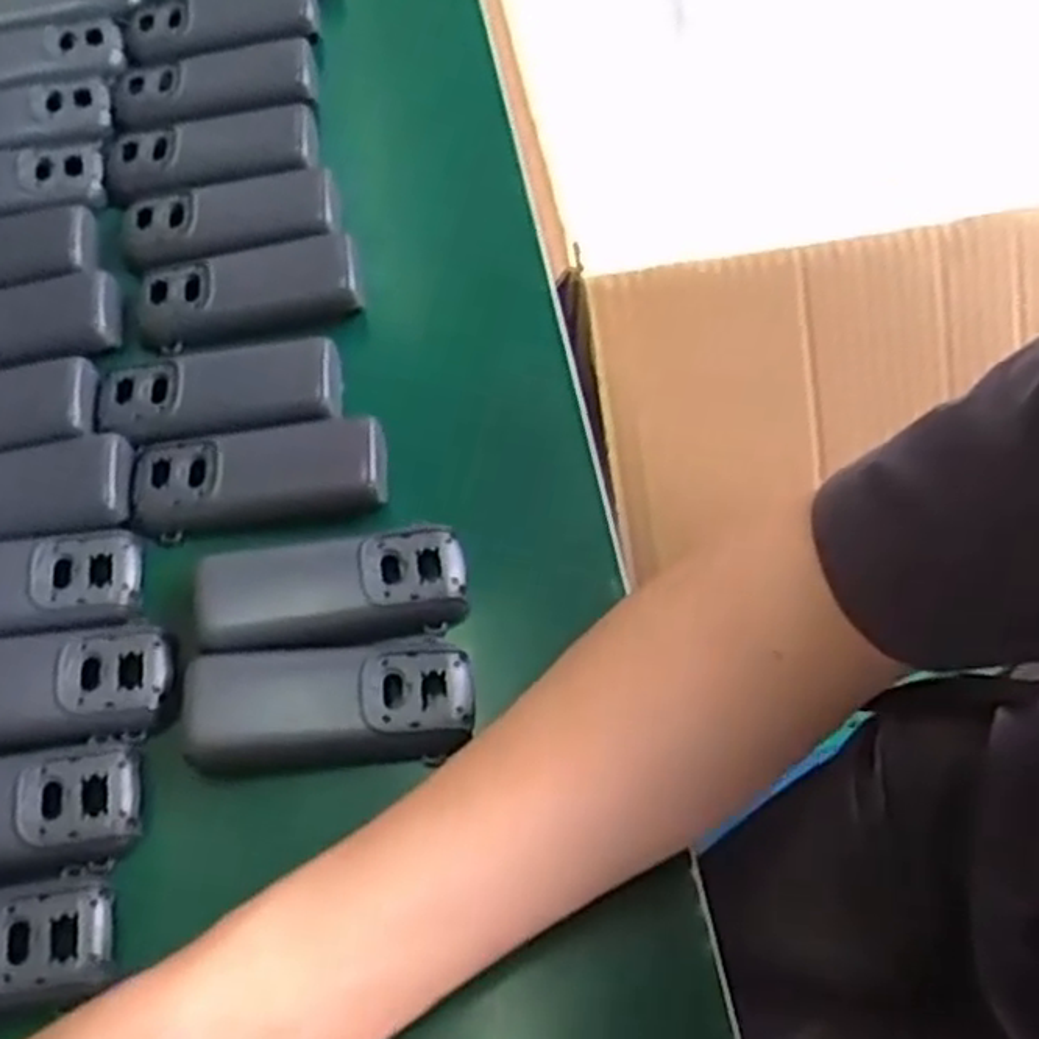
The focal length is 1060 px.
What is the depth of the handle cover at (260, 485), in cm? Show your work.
Endpoints: (132, 496), (386, 460)
Real size ≈ 10.7 cm
Size in the image = √((386 − 132)² + (496 − 460)²) = 257 px
Depth = focal length × real size / size in the image = 1060 × 10.7 / 257 = 44.1 cm
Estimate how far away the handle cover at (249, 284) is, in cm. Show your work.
Endpoints: (136, 316), (357, 273)
Real size ≈ 10.4 cm
Size in the image = √((357 − 136)² + (316 − 273)²) = 225 px
Depth = focal length × real size / size in the image = 1060 × 10.4 / 225 = 49.0 cm
